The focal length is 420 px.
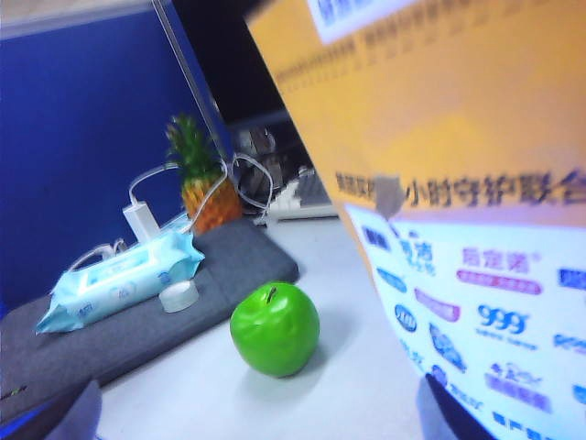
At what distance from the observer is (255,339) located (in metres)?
0.359

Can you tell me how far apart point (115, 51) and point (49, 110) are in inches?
6.70

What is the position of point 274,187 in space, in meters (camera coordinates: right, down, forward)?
(-0.046, -0.059, 0.787)

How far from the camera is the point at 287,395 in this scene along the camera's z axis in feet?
1.193

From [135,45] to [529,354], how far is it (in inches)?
34.65

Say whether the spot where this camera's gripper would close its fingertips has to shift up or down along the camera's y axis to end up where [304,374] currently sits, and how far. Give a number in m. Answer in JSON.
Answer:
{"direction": "down", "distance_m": 0.104}

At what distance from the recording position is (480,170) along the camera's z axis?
106 millimetres

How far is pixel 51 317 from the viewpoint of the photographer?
1.822 ft

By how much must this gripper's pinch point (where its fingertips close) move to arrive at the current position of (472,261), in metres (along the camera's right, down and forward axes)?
(0.060, -0.025, 0.027)

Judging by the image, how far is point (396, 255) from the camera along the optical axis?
154mm

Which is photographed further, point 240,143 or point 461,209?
point 240,143

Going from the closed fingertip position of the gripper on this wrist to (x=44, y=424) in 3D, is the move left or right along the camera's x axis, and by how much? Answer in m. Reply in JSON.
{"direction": "left", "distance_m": 0.040}

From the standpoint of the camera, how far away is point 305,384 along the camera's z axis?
36.7cm

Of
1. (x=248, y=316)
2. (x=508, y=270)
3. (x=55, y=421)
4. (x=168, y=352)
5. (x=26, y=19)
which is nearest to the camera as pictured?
(x=55, y=421)

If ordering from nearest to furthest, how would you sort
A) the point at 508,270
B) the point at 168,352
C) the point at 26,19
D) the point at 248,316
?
1. the point at 508,270
2. the point at 248,316
3. the point at 168,352
4. the point at 26,19

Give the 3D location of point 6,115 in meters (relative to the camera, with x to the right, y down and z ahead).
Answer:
(-0.471, -0.166, 0.674)

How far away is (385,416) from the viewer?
1.015 ft

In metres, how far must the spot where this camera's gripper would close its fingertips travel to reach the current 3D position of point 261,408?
0.294

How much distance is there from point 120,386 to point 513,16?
50.4 cm

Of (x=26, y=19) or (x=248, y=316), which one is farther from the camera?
(x=26, y=19)

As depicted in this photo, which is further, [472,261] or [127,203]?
[127,203]

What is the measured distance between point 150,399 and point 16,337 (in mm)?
322

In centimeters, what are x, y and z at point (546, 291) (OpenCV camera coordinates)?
(6.5, 1.9, 10.9)

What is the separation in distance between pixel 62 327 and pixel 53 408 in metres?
0.561

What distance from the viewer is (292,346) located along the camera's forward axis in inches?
14.09

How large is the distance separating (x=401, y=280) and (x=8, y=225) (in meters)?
0.733

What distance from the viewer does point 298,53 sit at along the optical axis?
141 millimetres
